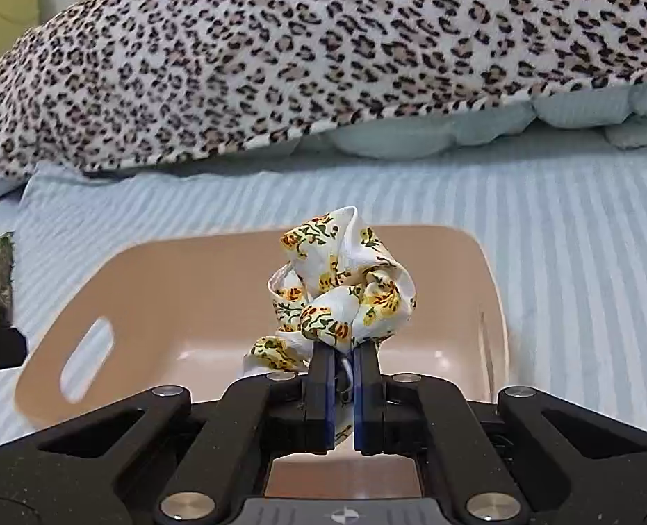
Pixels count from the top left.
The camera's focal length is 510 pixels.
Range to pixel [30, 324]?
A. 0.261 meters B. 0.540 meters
B
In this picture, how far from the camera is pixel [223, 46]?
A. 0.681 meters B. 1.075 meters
A
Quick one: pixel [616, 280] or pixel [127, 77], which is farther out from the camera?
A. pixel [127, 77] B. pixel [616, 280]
A
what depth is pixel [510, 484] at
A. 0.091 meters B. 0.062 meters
B
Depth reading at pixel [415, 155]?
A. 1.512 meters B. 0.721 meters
B
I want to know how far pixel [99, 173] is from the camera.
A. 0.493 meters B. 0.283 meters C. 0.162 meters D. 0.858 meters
D
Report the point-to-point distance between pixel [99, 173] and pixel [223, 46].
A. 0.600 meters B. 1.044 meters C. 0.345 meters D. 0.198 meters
C
